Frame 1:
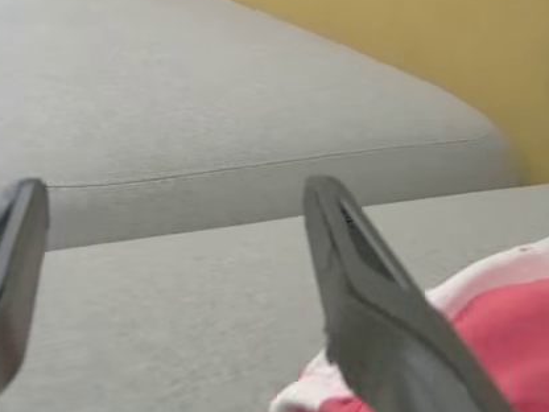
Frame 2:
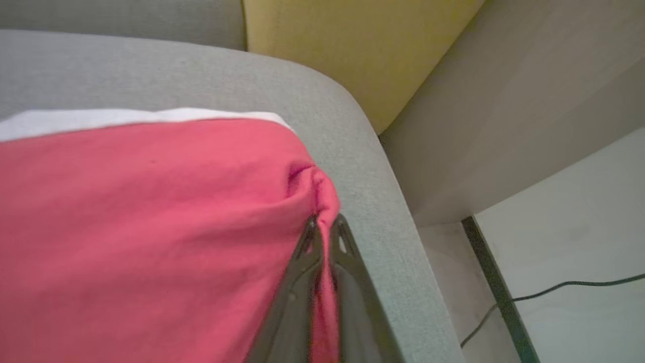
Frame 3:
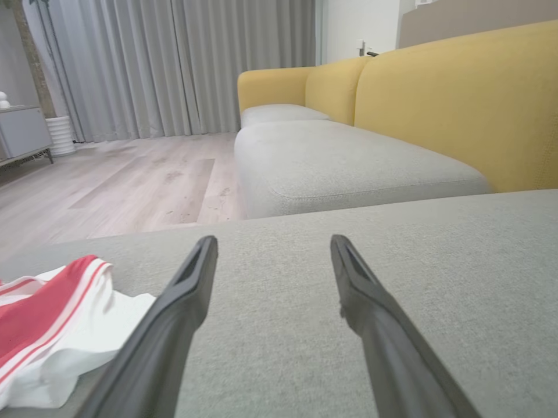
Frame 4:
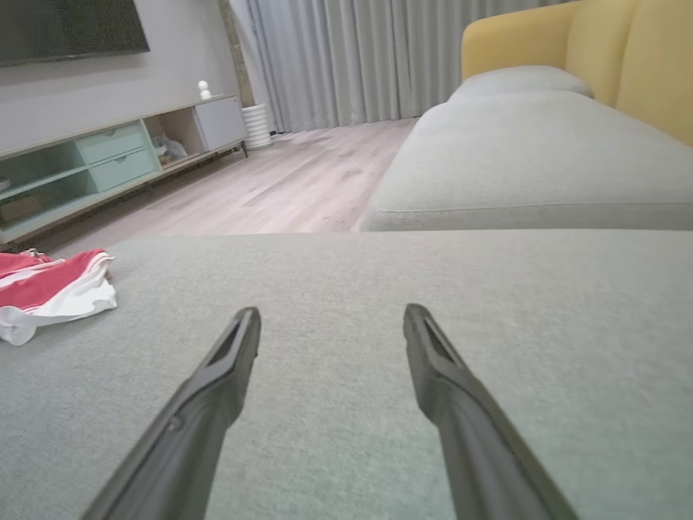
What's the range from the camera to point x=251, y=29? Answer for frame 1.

Point x=251, y=29 sits about 85.9 cm away.

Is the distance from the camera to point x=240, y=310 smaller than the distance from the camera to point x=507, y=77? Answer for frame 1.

Yes

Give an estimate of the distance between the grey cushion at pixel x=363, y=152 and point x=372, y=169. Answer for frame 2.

Close to 2.2 cm.

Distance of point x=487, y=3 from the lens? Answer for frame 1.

The camera is 76.6 cm from point x=487, y=3.

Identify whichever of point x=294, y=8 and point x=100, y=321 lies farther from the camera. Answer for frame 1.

Point x=294, y=8 is farther.

